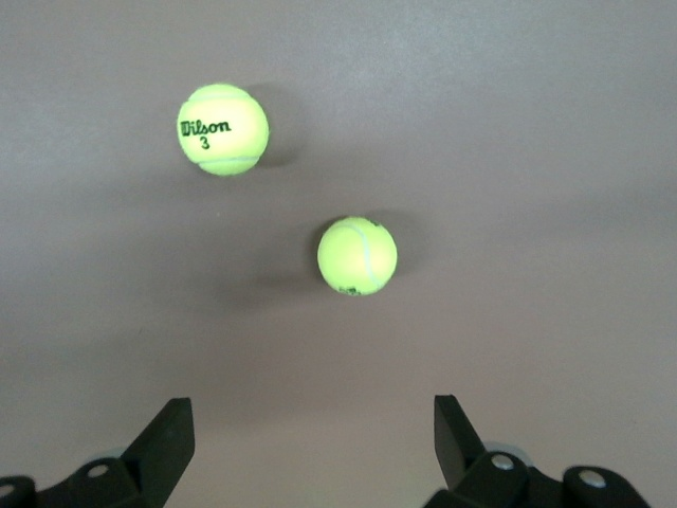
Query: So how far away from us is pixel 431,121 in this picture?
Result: 34.8 centimetres.
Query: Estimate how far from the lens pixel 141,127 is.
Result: 34.8 centimetres.
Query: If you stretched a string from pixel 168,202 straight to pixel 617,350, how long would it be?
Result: 47.3 centimetres.
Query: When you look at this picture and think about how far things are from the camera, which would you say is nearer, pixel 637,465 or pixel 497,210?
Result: Pixel 497,210.
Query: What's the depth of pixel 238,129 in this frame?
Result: 29.4 centimetres.
